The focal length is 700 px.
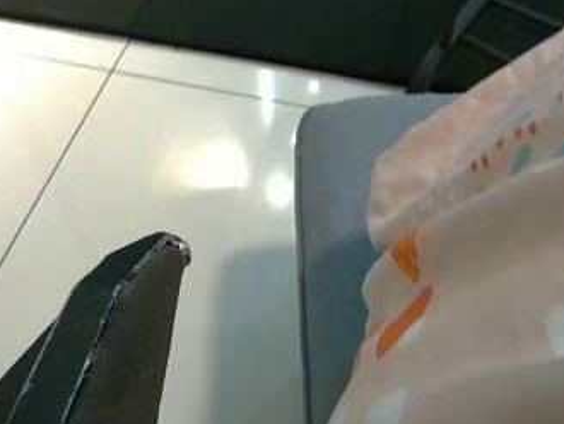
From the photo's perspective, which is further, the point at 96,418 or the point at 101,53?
the point at 101,53

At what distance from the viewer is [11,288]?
978mm

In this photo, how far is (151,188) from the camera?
105.1cm

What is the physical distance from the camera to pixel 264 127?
3.633 ft

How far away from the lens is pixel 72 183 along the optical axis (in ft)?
3.471

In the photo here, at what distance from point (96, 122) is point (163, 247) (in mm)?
1058

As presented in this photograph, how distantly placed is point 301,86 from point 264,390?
0.498 meters

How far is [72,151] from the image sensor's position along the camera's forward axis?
1.087 meters

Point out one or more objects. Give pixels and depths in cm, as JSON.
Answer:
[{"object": "grey chair", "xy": [340, 238], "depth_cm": 59.3}]

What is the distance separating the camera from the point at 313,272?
58.3 centimetres

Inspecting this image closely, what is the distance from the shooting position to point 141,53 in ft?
3.896

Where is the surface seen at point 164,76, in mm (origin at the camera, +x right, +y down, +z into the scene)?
(-191, -225, 1160)

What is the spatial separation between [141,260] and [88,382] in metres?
0.023

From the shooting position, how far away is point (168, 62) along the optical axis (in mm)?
1177

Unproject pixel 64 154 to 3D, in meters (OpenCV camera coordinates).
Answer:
(-0.328, -0.089, 1.087)

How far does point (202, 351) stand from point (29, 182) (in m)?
0.374

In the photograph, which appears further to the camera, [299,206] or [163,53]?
[163,53]

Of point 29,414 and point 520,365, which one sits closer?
point 29,414
